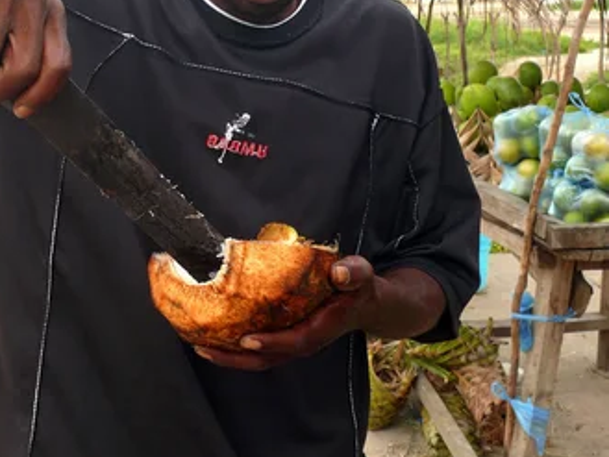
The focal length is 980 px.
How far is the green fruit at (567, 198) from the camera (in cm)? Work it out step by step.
Opposite edges: (571, 182), (558, 217)
True size ≈ 12.7 cm
Size in the image = √((571 − 558)² + (217 − 182)²) = 37 px
Depth = focal length × true size ÷ size in the image = 980 × 12.7 ÷ 37 = 336.4 cm
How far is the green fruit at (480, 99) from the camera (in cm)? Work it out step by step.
Opposite edges: (456, 103), (498, 102)
True size ≈ 20.7 cm
Size in the image = √((498 − 456)² + (103 − 102)²) = 42 px
Depth = focal length × true size ÷ size in the image = 980 × 20.7 ÷ 42 = 483.0 cm
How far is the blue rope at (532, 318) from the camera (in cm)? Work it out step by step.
Opposite edges: (519, 350), (573, 311)
True size ≈ 21.8 cm
Size in the image = √((573 − 519)² + (350 − 311)²) = 67 px
Depth = focal length × true size ÷ size in the image = 980 × 21.8 ÷ 67 = 318.9 cm
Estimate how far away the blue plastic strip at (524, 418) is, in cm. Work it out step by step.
Opposite edges: (493, 382), (544, 451)
True size ≈ 27.8 cm
Size in the image = √((544 − 493)² + (451 − 382)²) = 86 px
Depth = focal length × true size ÷ size in the image = 980 × 27.8 ÷ 86 = 316.8 cm
